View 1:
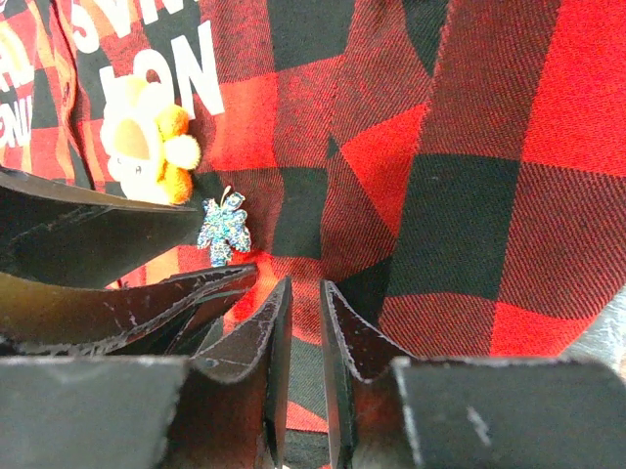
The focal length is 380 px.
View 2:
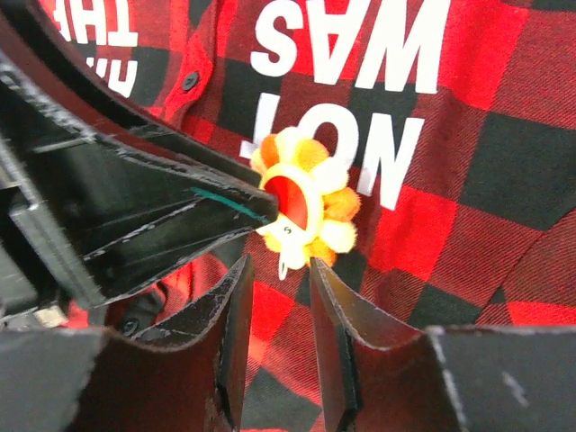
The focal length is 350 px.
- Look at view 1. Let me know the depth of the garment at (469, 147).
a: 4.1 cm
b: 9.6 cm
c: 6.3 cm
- b
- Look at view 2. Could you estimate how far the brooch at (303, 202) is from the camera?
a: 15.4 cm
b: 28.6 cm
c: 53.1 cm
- a
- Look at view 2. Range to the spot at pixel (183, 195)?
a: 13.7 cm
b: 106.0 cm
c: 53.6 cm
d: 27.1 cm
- a
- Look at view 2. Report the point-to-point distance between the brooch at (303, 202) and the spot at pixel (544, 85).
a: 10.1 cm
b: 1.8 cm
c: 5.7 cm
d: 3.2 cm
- a
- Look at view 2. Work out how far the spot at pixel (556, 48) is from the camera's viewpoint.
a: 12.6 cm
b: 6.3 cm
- a
